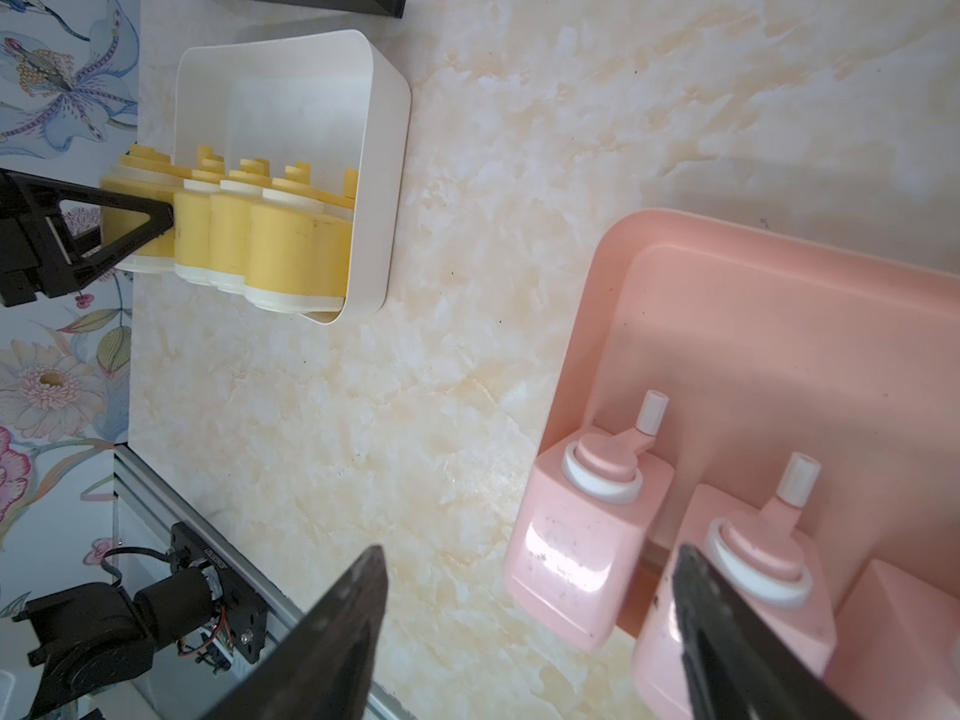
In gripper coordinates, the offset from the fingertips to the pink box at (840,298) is 14 cm to the right, 2 cm up and 11 cm forward.
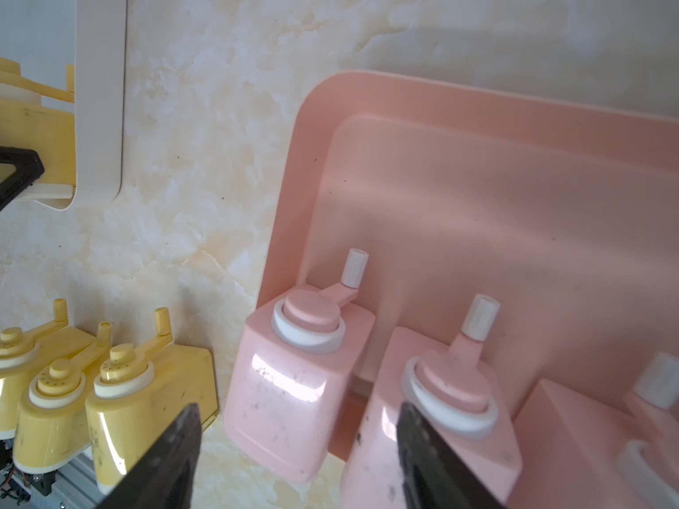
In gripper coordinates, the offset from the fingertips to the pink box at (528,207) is 11 cm to the right, 4 cm up and 8 cm forward.
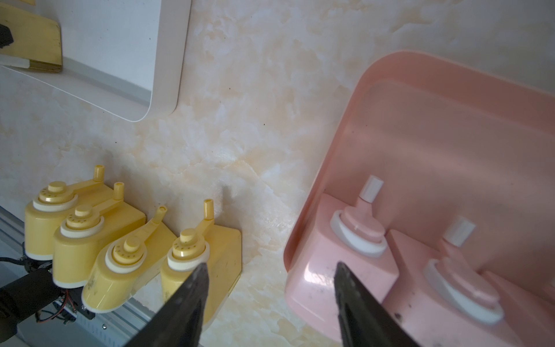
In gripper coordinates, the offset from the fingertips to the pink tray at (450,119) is 14 cm to the right, 5 cm up and 9 cm forward.
